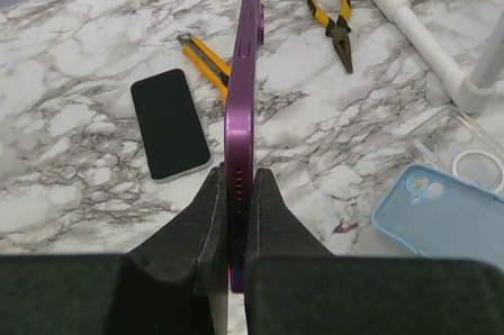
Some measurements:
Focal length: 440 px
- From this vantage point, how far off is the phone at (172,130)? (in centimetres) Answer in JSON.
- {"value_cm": 50.9}
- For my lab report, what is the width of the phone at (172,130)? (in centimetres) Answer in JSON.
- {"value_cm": 6.9}
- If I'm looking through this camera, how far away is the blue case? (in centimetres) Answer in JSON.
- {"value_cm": 38.7}
